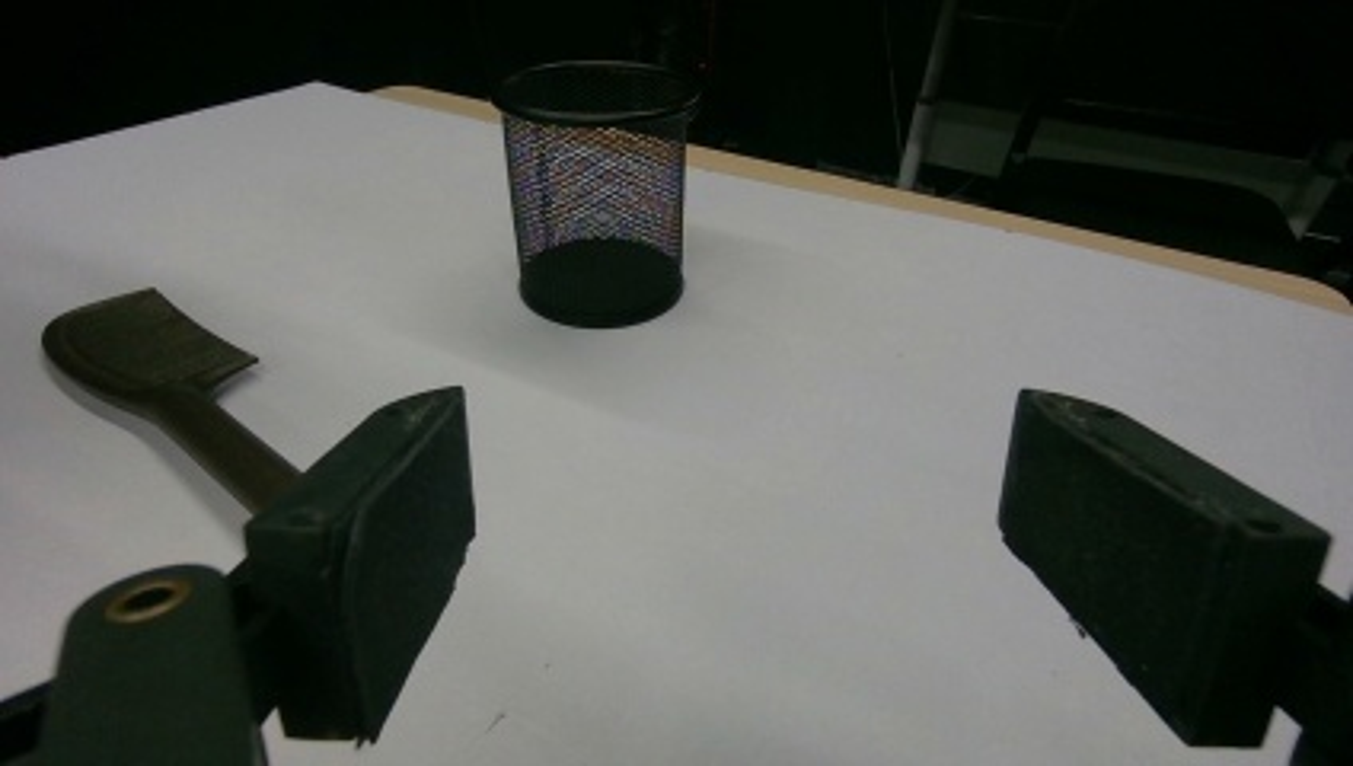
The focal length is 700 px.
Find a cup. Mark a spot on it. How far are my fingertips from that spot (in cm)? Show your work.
Where the fingertips would meet: at (729, 422), depth ≈ 11.2 cm
Cup: at (598, 116), depth ≈ 26.3 cm
Ahead = object depth - fingertip depth = 26.3 - 11.2 = 15.1 cm
Right of the fingertips ≈ -3.8 cm
Down from the fingertips ≈ -10.7 cm
Total distance = sqrt(ahead^2 + right^2 + down^2) = sqrt(15.1^2 + (-3.8)^2 + (-10.7)^2) = 18.9 cm
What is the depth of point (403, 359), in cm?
30.1
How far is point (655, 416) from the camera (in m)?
0.28
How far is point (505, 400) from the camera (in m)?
0.28
